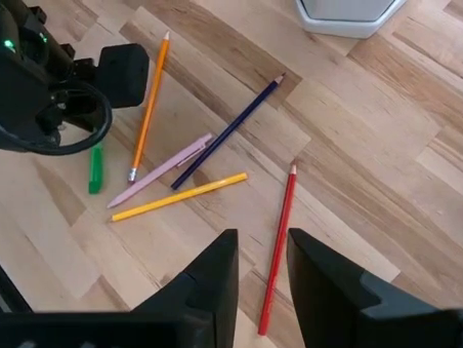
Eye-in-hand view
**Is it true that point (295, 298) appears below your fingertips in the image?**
Yes.

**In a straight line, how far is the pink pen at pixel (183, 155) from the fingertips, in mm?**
Approximately 272 mm.

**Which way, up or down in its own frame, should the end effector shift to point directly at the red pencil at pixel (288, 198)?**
Down.

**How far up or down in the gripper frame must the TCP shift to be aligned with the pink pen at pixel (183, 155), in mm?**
43 mm down.

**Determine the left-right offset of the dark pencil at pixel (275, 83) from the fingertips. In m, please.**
0.03 m to the right.

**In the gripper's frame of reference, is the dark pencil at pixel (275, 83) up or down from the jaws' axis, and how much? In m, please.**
0.03 m up.

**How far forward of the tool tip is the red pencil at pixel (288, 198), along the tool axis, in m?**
Approximately 0.21 m.

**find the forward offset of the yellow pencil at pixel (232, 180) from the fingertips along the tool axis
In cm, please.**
Approximately 23 cm.

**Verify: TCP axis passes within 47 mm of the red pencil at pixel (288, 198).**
No.

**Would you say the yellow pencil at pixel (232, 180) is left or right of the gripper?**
Left.

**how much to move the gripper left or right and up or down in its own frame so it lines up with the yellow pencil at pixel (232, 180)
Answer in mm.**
13 mm to the left, 62 mm down.

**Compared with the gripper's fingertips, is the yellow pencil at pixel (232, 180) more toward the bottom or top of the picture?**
Top.

